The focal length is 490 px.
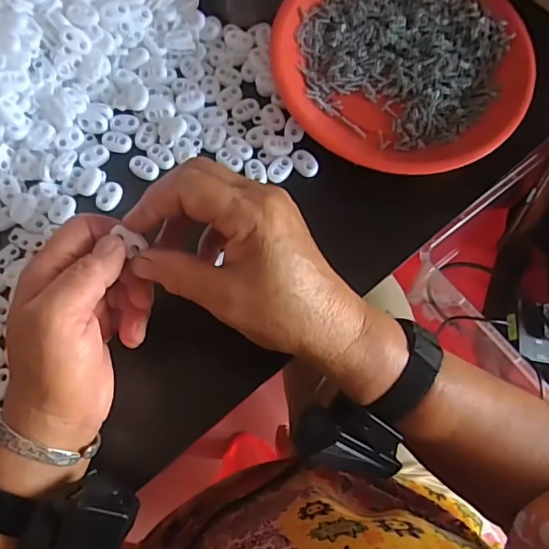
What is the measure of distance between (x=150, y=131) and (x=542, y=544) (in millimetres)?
363

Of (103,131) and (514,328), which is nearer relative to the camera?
(103,131)

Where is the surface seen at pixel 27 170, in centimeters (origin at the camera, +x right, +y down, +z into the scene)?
(-18.0, -7.5, 35.7)

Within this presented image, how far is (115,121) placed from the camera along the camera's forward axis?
379mm

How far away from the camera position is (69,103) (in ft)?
1.19

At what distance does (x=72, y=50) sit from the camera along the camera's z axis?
366mm

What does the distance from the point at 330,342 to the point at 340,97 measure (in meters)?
0.23

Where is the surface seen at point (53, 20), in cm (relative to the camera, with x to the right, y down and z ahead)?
(-15.8, -17.9, 36.0)

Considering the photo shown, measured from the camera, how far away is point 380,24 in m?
0.41

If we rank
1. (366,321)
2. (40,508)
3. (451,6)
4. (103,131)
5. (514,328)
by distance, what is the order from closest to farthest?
(40,508)
(366,321)
(103,131)
(451,6)
(514,328)

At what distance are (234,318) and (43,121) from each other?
0.23 metres

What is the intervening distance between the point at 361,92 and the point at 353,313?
21.5 centimetres

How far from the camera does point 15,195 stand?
1.140ft

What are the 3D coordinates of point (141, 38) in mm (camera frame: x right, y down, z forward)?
(-102, -178, 388)

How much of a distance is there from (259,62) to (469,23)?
166mm

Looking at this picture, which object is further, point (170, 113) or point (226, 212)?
point (170, 113)

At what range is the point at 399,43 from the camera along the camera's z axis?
0.41 m

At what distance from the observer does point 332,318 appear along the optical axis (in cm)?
25.6

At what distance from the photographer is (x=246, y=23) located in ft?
1.39

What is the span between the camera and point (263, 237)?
9.39 inches

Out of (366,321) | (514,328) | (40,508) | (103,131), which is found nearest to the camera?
(40,508)

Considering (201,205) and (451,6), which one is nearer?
(201,205)

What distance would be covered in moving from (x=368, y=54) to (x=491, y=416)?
289 millimetres
